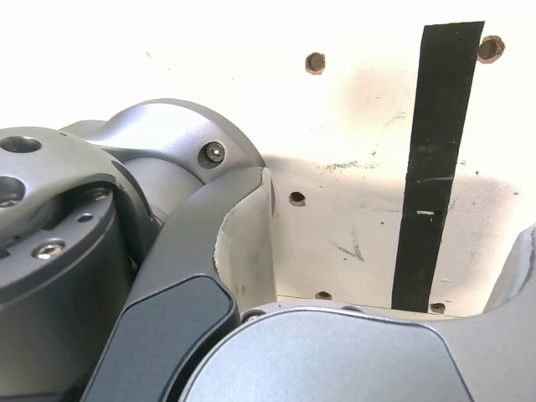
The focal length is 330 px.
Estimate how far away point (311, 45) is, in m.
0.134
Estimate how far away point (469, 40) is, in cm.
12.0
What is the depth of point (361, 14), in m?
0.124
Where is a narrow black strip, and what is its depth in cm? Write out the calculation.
Pixel: (434, 167)
Opposite edges: (408, 159), (454, 168)
Size in pixels = √((454 − 408)² + (168 − 159)²) = 47 px
Actual size ≈ 2.0 cm
Distance = focal length × actual size ÷ size in pixels = 330 × 2.0 ÷ 47 = 14.0 cm
